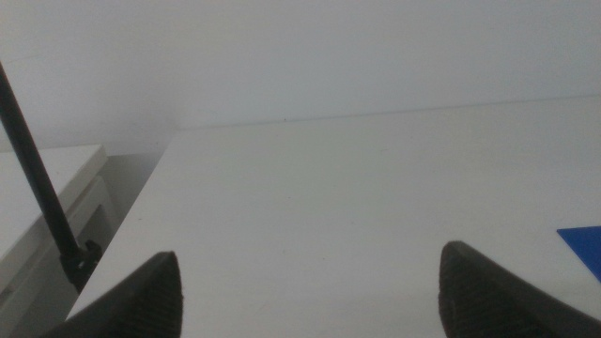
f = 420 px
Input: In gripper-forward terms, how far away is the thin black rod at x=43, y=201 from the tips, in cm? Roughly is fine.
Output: 29 centimetres
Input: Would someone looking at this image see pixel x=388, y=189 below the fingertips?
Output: no
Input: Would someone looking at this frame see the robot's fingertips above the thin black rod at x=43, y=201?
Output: no
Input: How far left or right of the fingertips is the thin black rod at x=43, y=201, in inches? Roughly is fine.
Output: 10 inches to the left
